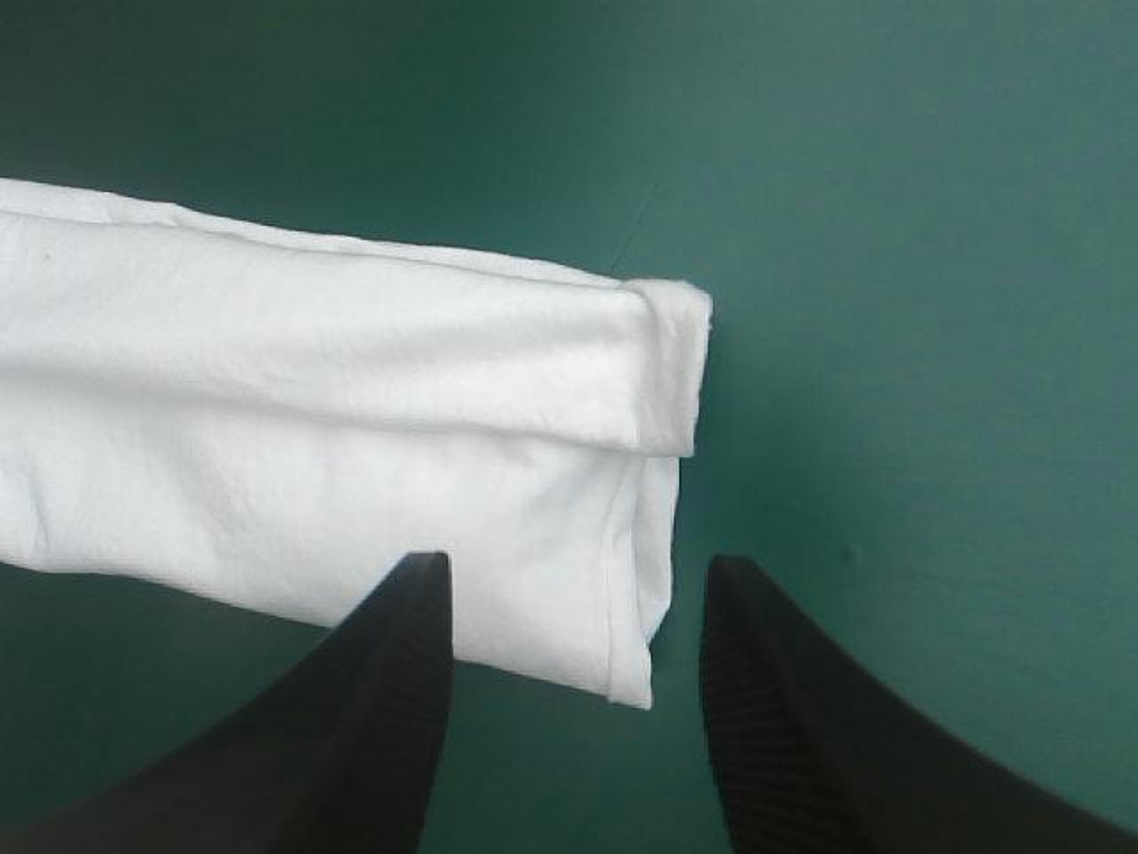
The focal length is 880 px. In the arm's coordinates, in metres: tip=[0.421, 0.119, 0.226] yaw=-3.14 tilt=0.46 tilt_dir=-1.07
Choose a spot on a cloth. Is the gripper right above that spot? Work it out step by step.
Cloth: at (251, 413)
Spot straight below the gripper: (673, 517)
Error right in the picture ≈ -0.129 m
Error up in the picture ≈ 0.027 m
Picture right, in the arm's axes = (cos(yaw), sin(yaw)) = (cos(-3.14), sin(-3.14)) = (-1.000, -0.002)
Picture up, in the arm's axes = (-sin(yaw), cos(yaw)) = (0.002, -1.000)
Move = error right * picture right + error up * picture up = -0.129 * (-1.000, -0.002) + 0.027 * (0.002, -1.000) = (0.129, -0.027) m
New position = tip + move = (0.421, 0.119) + (0.129, -0.027) = (0.550, 0.092) m
Length of the move = sqrt(0.129^2 + (-0.027)^2) = 0.132 m
Lined up (within 0.02 m)? 0.132 >= 0.02, so no
